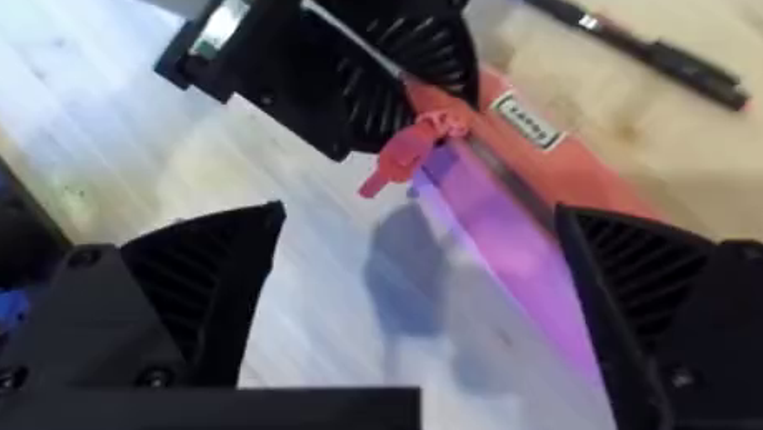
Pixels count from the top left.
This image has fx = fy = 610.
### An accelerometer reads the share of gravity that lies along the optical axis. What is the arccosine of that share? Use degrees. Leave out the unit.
17

